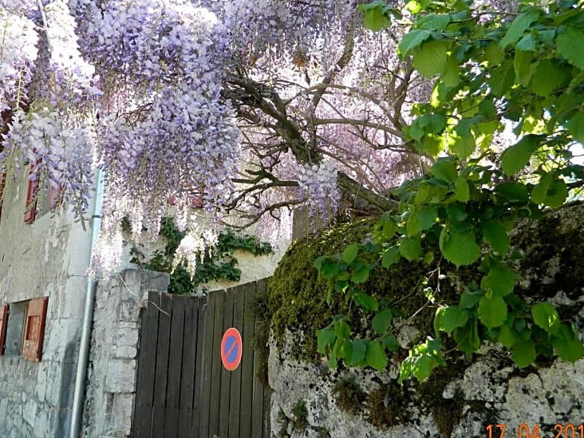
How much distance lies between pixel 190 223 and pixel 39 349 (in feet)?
9.27

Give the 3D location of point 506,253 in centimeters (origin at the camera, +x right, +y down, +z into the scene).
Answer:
(57, 9, 156)

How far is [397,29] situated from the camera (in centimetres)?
296

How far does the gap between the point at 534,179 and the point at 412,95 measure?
5.81 ft

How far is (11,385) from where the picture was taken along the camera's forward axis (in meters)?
6.65

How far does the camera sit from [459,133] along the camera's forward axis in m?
1.53

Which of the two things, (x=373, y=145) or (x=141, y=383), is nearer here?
(x=373, y=145)

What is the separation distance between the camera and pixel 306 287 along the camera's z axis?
7.64ft

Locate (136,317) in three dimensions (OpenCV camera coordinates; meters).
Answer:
(-1.27, 0.81, 4.65)

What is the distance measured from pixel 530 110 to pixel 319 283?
41.2 inches

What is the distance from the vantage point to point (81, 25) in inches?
106

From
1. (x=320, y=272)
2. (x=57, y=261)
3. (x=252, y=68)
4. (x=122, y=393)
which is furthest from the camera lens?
(x=57, y=261)

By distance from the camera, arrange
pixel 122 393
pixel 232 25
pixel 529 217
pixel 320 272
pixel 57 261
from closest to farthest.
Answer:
pixel 529 217, pixel 320 272, pixel 232 25, pixel 122 393, pixel 57 261

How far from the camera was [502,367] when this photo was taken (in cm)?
166

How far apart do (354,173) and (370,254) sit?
7.34 feet

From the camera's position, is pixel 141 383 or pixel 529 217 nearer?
pixel 529 217

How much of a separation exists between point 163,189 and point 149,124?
32cm

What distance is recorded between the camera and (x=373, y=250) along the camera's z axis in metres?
1.88

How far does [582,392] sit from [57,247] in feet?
17.1

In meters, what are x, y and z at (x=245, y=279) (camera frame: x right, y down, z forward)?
(-0.50, 0.65, 6.13)

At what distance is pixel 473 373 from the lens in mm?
1710

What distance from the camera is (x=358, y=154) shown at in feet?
13.7

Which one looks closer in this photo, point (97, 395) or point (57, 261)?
point (97, 395)
